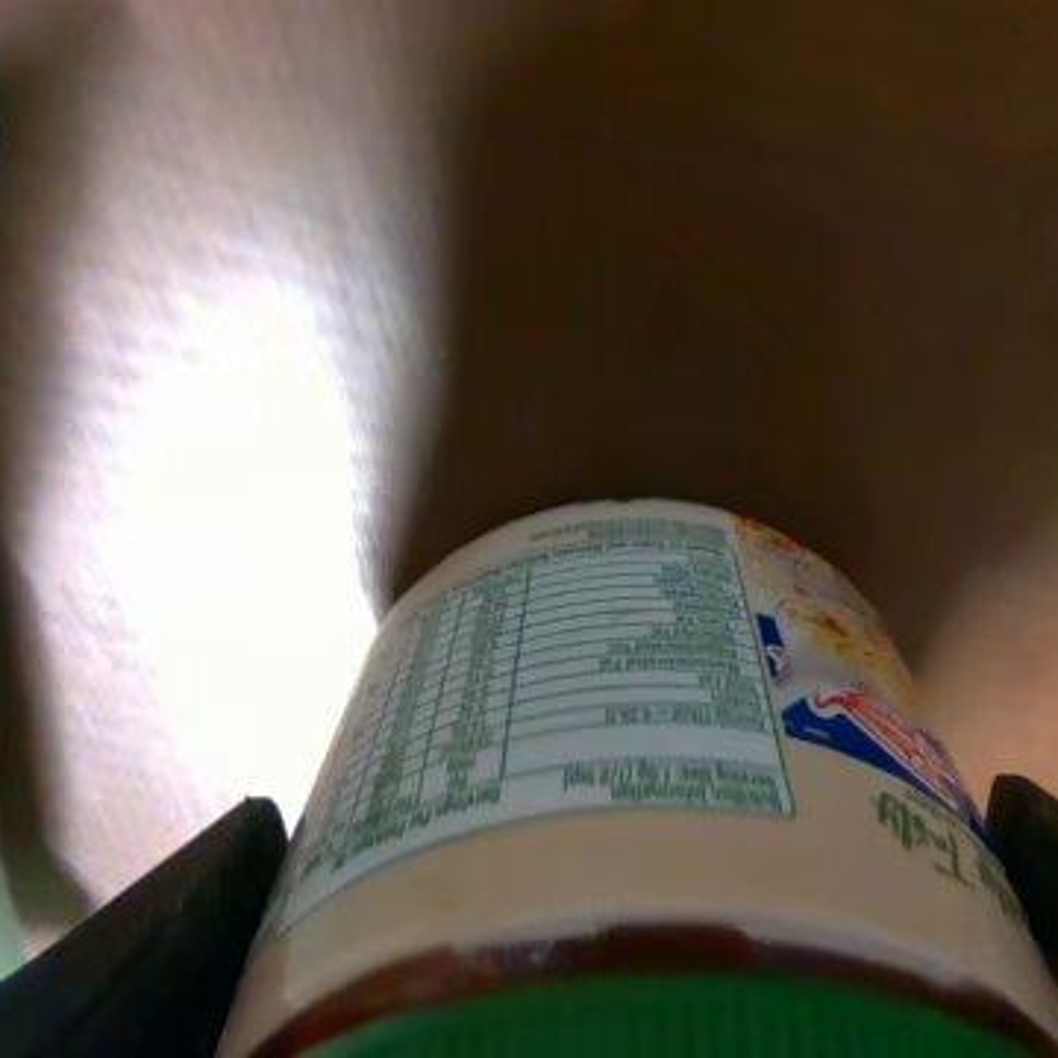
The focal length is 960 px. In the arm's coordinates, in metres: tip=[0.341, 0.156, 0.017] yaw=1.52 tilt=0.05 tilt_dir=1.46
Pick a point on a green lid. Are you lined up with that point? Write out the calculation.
Green lid: at (624, 1015)
Going straight down, the gripper lands at: (609, 702)
Offset right in the image ≈ -0.001 m
Offset up in the image ≈ 0.022 m (measured parallel to the ground, though from here the point appears below the landing spot)
Image right, in the arm's axes = (cos(yaw), sin(yaw)) = (cos(1.52), sin(1.52)) = (0.051, 0.999)
Image up, in the arm's axes = (-sin(yaw), cos(yaw)) = (-0.999, 0.051)
Move = offset right * image right + offset up * image up = -0.001 * (0.051, 0.999) + 0.022 * (-0.999, 0.051) = (-0.022, 0.000) m
New position = tip + move = (0.341, 0.156) + (-0.022, 0.000) = (0.319, 0.156) m
Length of the move = sqrt((-0.022)^2 + 0.000^2) = 0.022 m
Lined up (within 0.02 m)? 0.022 >= 0.02, so no
